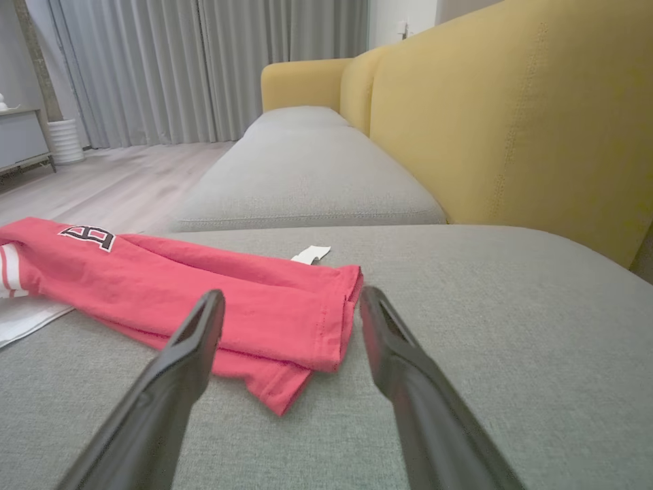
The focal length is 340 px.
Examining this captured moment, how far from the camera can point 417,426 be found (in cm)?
6.8

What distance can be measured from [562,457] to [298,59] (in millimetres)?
3798

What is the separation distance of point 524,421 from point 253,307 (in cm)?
18.7

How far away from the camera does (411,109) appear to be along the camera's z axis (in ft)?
3.161

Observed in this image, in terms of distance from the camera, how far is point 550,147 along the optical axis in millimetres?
545

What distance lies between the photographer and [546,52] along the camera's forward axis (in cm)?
50.4

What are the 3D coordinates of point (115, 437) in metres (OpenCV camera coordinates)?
(-0.038, 0.035, 0.054)

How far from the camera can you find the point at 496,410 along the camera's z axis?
0.666 ft

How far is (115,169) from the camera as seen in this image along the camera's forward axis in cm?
256.8

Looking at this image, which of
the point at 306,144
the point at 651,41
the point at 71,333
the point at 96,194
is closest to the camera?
the point at 71,333

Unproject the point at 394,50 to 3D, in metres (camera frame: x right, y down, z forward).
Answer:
(0.236, -0.681, 1.258)

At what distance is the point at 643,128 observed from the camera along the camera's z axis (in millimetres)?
536

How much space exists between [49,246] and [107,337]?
115mm

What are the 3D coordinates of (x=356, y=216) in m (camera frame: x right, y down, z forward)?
(0.052, -0.050, 0.626)

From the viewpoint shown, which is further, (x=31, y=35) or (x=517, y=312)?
(x=31, y=35)

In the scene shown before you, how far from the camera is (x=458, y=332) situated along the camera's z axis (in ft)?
0.860

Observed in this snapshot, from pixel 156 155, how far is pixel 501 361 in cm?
343.5

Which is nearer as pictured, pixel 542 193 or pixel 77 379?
pixel 77 379

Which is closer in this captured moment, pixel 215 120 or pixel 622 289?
pixel 622 289

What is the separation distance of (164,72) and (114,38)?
0.552 meters

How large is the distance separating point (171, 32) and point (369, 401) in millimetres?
4005

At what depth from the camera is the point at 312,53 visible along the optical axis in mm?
3413

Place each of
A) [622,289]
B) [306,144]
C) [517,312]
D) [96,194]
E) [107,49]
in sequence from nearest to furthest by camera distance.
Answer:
[517,312] → [622,289] → [306,144] → [96,194] → [107,49]
